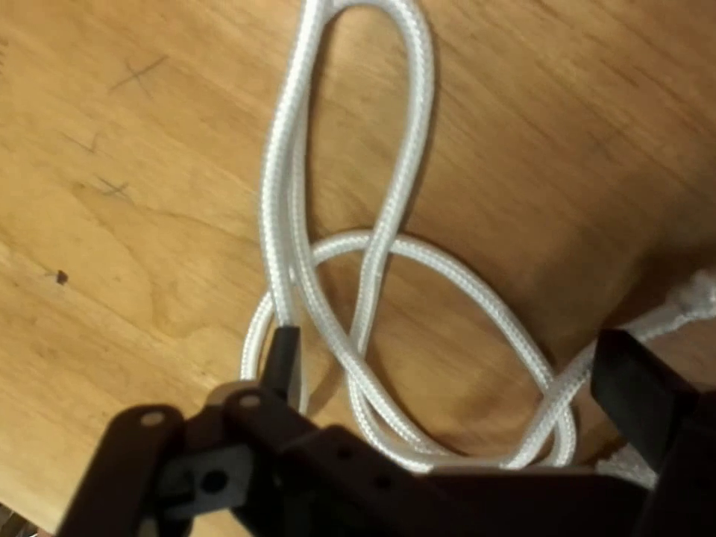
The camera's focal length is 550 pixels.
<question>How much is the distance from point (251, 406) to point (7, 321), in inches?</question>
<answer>6.4 in</answer>
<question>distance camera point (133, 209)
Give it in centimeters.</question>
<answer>18.5 cm</answer>
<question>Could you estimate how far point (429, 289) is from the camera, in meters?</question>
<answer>0.171 m</answer>
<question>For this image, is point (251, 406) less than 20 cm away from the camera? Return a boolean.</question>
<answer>True</answer>
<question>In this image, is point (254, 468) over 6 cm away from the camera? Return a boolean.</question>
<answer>True</answer>
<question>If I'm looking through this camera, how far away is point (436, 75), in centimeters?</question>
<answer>14.6 cm</answer>
